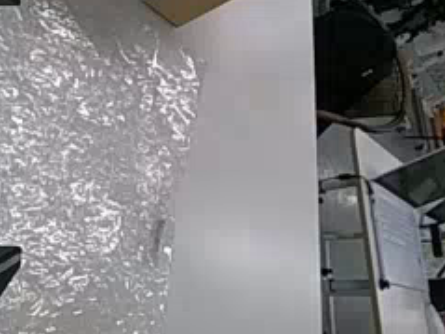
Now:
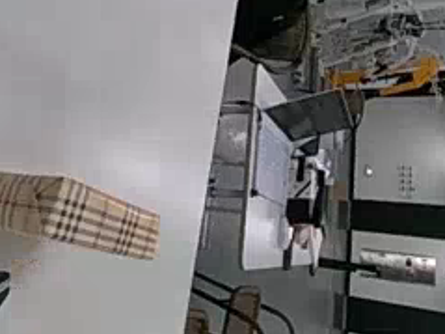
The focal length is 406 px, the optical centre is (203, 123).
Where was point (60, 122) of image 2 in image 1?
[99, 299]
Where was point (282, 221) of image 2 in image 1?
[428, 310]
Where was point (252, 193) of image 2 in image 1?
[381, 284]
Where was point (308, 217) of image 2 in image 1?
out of view
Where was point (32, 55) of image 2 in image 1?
[47, 222]
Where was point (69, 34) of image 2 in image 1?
[99, 178]
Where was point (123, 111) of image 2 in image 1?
[189, 252]
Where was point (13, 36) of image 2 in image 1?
[18, 206]
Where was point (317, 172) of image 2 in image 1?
out of view
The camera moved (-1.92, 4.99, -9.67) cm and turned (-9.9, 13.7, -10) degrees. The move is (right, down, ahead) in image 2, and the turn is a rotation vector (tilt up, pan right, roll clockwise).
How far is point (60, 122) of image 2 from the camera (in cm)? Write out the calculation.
Match in image 1: (99, 299)
Lens distortion: small
Without the rotation = (99, 299) rotated by (9.9, -13.7, 10) degrees = (-29, 204)
Disparity in x = -29 − 60 = -89 px
Pixels from centre = -29 − 203 = -232 px
Depth = (focal length × move right − pixels from centre × move ahead) / disparity = (406 × (-1.92) − (-232) × (-9.67)) / (-89) = (-779.52 − 2243.44) / (-89) = -3022.96 / (-89) = 34.0 cm
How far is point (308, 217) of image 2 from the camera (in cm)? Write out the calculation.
Match in image 1: out of view, so can't triangulate
Estimated depth ≈ 144.7 cm
